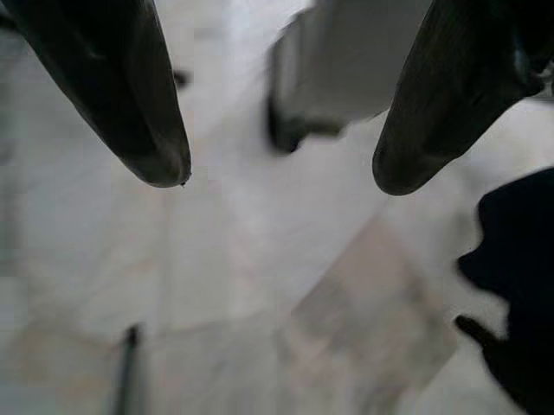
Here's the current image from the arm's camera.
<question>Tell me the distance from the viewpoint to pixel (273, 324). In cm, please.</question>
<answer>62.0 centimetres</answer>
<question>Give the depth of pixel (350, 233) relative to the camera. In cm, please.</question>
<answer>63.8 centimetres</answer>
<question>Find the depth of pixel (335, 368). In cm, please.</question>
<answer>64.3 centimetres</answer>
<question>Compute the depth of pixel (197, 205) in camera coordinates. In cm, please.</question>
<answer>59.7 centimetres</answer>
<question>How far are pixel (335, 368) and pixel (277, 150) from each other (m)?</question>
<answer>0.415 metres</answer>
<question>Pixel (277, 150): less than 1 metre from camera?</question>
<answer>yes</answer>
